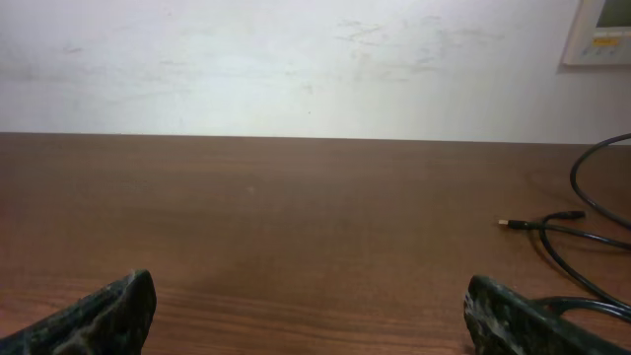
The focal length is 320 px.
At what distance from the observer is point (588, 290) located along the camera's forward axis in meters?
0.30

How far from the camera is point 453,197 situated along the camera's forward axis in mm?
441

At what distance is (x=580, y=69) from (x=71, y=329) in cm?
69.3

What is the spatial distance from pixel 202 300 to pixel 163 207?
0.19 metres

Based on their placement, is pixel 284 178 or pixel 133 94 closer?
pixel 284 178

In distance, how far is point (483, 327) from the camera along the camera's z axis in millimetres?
86

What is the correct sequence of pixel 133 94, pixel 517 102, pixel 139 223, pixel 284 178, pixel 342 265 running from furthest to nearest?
pixel 133 94 > pixel 517 102 > pixel 284 178 > pixel 139 223 > pixel 342 265

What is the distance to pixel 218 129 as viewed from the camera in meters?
0.65

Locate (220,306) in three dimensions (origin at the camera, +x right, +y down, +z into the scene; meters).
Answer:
(-0.086, 0.121, 0.296)

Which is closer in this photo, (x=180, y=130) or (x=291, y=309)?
(x=291, y=309)

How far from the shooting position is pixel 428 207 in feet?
1.38

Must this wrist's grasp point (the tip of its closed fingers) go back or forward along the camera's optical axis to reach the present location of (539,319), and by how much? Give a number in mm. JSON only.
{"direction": "back", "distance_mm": 28}

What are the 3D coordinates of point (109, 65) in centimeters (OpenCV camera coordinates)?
(-39.2, -21.3, 61.2)

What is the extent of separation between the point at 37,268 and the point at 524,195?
0.60 meters

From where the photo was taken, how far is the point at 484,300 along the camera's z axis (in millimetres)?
86

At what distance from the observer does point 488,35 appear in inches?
20.09

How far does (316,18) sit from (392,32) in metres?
0.13

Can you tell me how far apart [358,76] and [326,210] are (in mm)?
272

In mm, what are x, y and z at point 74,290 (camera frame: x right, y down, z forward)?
(-238, 114, 317)

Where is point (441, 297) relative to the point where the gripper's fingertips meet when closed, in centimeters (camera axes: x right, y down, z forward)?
(11.9, 7.8, 20.2)

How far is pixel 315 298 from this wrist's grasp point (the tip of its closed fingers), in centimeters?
22.1

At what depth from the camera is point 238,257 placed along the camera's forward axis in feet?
1.15

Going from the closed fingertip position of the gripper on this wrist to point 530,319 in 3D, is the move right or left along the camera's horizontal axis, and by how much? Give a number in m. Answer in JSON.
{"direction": "right", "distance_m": 0.047}

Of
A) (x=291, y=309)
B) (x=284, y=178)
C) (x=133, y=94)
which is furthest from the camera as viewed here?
(x=133, y=94)

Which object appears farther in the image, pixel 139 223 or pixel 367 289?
pixel 139 223

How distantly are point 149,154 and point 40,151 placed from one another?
0.23 meters

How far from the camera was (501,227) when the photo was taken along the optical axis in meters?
0.38
